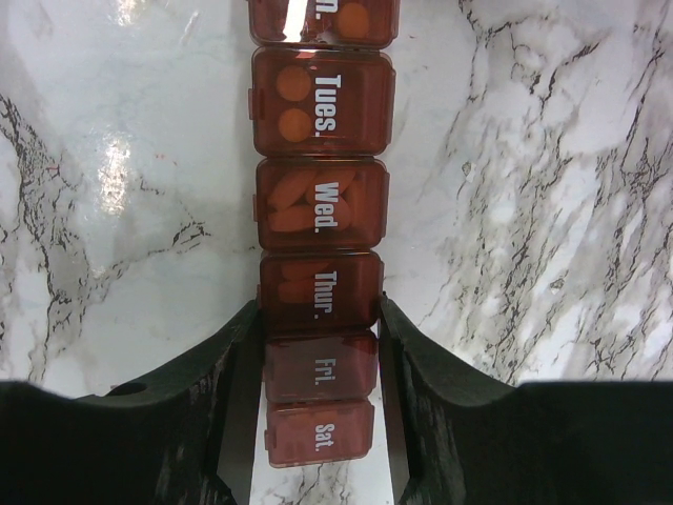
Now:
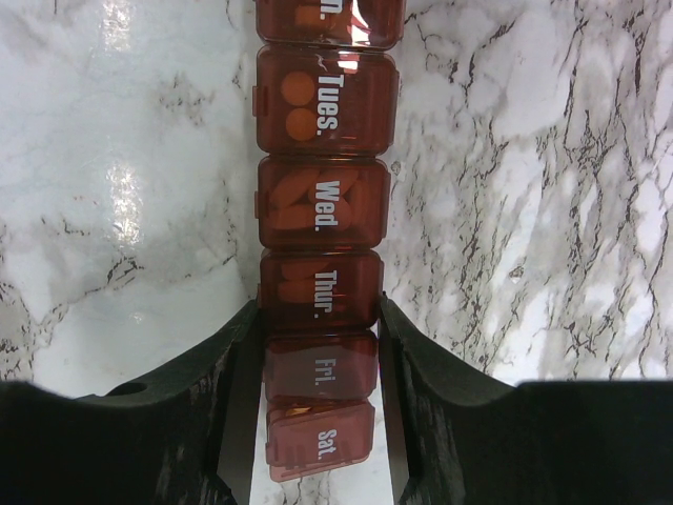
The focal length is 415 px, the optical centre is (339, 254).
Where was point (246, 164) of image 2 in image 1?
hidden
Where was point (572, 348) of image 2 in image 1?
[594, 363]
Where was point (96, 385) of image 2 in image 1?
[141, 348]
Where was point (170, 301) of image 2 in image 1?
[230, 271]
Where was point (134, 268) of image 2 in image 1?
[200, 234]
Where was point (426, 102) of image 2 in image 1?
[505, 109]
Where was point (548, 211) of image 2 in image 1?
[595, 229]
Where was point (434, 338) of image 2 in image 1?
[472, 338]
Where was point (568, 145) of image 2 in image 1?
[624, 169]
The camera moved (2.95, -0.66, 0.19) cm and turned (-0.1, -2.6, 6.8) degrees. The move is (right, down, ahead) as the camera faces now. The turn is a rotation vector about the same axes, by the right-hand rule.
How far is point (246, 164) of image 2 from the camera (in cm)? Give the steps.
Match in image 1: hidden, so can't triangulate
Depth ≈ 13.8 cm
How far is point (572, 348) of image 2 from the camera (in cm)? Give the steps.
Match in image 1: (594, 363)
Lens distortion: small
With the camera's turn undone = (594, 363) rotated by (0.1, 2.6, -6.8) degrees = (632, 333)
Shift in x = 632 - 572 = 60 px
Pixels from centre = 632 - 339 = 293 px
Depth = (focal length × move right - pixels from centre × move ahead) / shift = (415 × 2.95 - 293 × 0.19) / 60 = (1224.25 - 55.67) / 60 = 1168.58 / 60 = 19.5 cm
